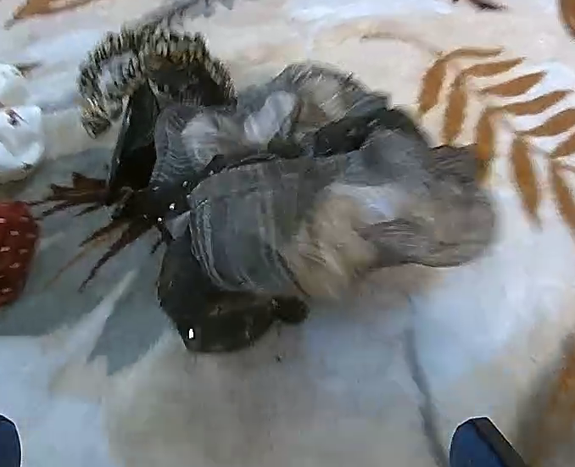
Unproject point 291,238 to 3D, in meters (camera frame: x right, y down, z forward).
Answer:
(0.001, 0.001, 0.107)

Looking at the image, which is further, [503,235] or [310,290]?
[503,235]

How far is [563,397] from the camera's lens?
0.13 metres

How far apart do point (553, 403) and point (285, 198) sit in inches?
3.76

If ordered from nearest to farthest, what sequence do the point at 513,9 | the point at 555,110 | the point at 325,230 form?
1. the point at 325,230
2. the point at 555,110
3. the point at 513,9

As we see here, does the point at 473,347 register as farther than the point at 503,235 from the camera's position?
No

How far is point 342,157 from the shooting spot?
121mm

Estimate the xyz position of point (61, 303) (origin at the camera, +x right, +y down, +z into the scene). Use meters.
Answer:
(-0.076, 0.023, 0.164)

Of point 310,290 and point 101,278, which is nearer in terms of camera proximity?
point 310,290

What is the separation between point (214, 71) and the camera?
196 millimetres

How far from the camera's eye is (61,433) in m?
0.13

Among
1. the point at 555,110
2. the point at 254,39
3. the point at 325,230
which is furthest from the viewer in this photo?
the point at 254,39

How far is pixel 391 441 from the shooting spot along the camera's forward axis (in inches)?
5.02

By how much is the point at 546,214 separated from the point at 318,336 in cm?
10.2

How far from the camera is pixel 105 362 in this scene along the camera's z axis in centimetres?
14.8

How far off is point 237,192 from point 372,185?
29 millimetres

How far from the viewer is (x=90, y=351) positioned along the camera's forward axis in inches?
5.93

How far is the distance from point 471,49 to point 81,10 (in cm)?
26.3

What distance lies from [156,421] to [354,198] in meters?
0.08

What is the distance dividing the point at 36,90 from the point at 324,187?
0.727 feet

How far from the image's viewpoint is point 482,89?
0.24 meters

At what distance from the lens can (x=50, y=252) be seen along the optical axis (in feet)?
0.59

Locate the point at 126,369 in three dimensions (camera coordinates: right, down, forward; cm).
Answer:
(-4.8, 4.1, 14.6)
